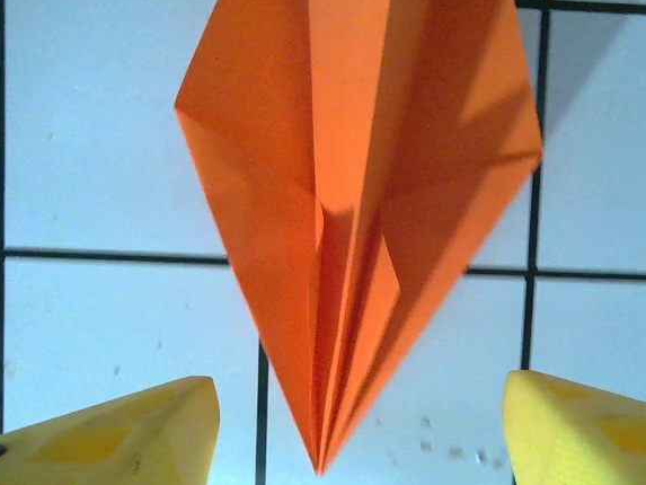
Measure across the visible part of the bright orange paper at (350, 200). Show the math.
Actual span ≈ 10.7 cm
Opposite edges: (219, 226), (534, 166)
Apparent span = √((534 − 219)² + (226 − 166)²) = 321 px
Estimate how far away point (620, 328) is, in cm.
17.0
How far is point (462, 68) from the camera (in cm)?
14.8
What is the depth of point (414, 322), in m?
0.154
